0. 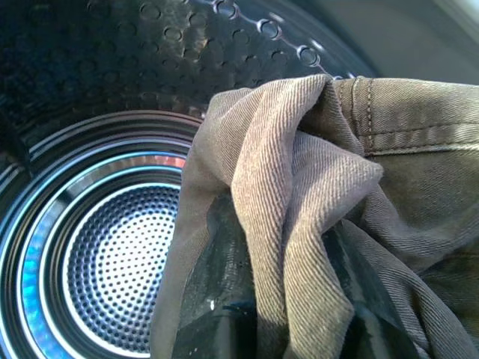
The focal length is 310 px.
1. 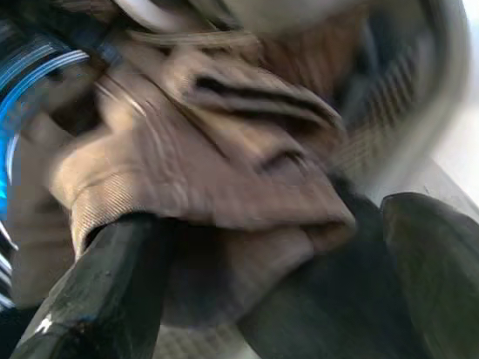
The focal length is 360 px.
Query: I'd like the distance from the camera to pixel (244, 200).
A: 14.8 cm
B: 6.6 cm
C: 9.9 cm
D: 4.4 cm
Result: C: 9.9 cm
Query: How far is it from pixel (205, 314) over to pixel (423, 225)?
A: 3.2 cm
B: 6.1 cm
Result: B: 6.1 cm
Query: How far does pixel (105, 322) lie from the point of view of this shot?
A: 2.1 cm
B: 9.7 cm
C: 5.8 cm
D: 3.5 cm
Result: C: 5.8 cm
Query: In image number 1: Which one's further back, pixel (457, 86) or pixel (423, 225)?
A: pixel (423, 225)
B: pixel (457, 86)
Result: B: pixel (457, 86)
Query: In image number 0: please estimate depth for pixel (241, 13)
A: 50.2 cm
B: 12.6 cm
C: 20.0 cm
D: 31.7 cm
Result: D: 31.7 cm
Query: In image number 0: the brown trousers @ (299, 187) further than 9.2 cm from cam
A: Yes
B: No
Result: B: No
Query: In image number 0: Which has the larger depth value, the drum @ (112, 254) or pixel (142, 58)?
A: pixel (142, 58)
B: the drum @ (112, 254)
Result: B: the drum @ (112, 254)
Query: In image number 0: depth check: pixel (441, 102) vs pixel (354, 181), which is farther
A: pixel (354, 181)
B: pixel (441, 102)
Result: B: pixel (441, 102)
